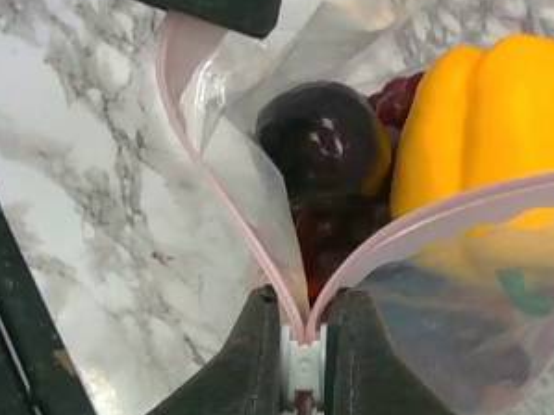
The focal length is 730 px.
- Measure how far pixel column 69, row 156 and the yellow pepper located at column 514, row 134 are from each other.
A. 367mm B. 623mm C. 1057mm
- A. 367mm
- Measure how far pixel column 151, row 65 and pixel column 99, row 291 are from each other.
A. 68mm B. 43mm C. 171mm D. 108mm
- C. 171mm
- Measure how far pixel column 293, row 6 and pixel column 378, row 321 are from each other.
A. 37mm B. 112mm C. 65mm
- B. 112mm
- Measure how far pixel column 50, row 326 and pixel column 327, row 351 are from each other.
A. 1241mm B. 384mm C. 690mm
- B. 384mm
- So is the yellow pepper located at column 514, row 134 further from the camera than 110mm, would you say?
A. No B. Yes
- B. Yes
